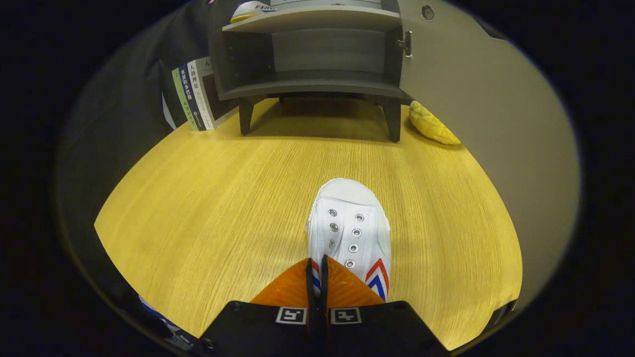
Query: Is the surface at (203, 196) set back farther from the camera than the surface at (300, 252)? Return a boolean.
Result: True
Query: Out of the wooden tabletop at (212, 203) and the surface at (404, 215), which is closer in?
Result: The surface at (404, 215) is closer.
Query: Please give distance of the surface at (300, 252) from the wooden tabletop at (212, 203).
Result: 0.154 metres or so.
